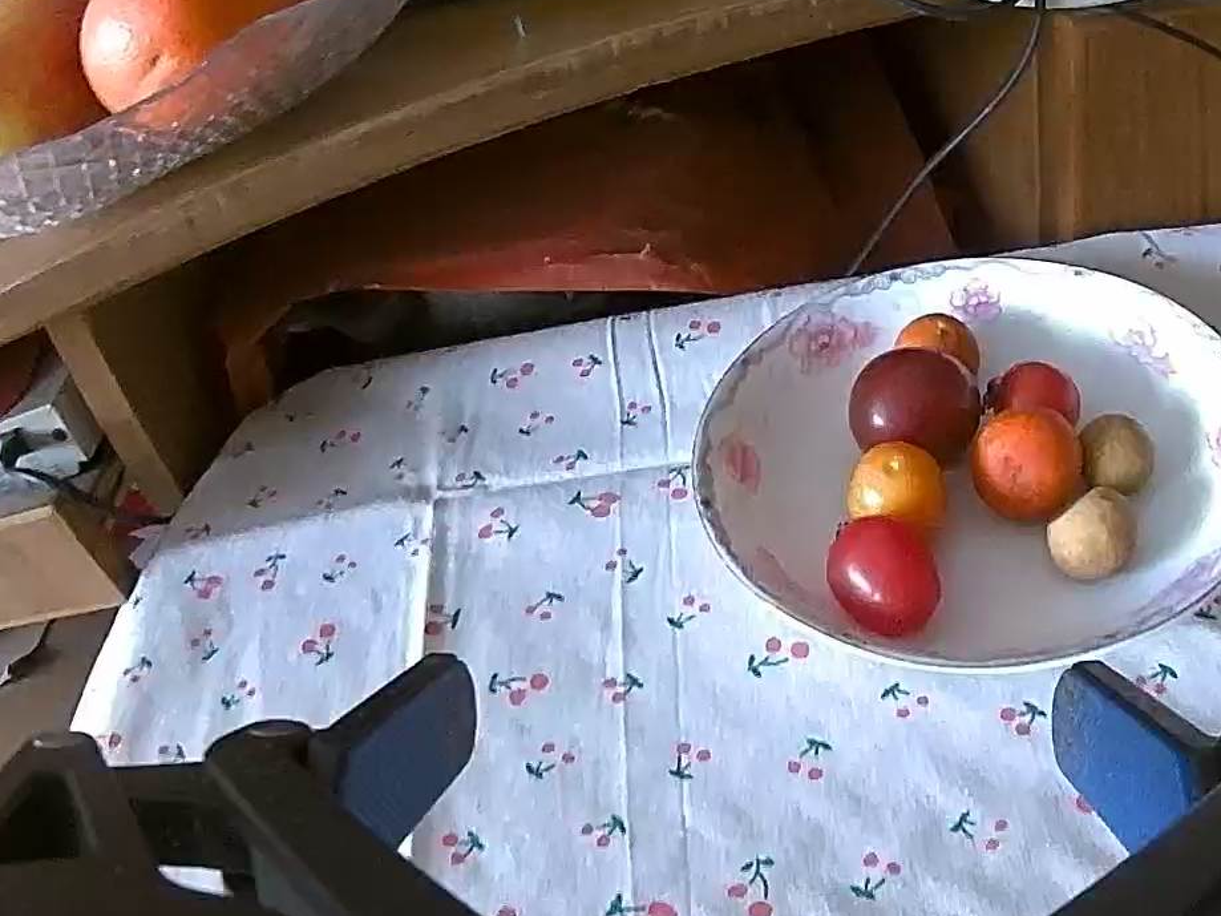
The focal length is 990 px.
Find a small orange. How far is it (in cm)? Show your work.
Position in the image: (1023, 456)
Endpoints: (970, 465), (1082, 465)
Size in the image = 1082 - 970 = 112 px
Real size ≈ 3.4 cm
Depth = focal length * real size / size in the image = 990 * 3.4 / 112 = 30.1 cm
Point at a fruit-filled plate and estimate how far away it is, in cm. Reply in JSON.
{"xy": [1054, 547], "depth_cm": 27.3}
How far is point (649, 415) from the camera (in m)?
0.374
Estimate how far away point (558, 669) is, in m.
0.293
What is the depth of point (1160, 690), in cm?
25.6
